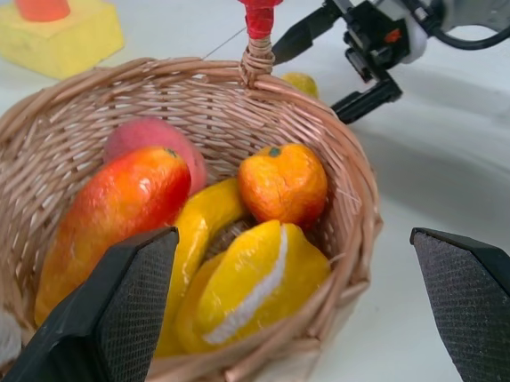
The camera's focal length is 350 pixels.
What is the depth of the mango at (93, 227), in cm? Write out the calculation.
Physical span ≈ 9.5 cm
Endpoints: (42, 268), (183, 159)
Span in pixels = sqrt((183 - 42)^2 + (268 - 159)^2) = 178 px
Depth = focal length * physical span / span in pixels = 350 * 9.5 / 178 = 18.7 cm
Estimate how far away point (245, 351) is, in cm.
11.0
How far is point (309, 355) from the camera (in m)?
0.127
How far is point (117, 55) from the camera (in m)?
0.425
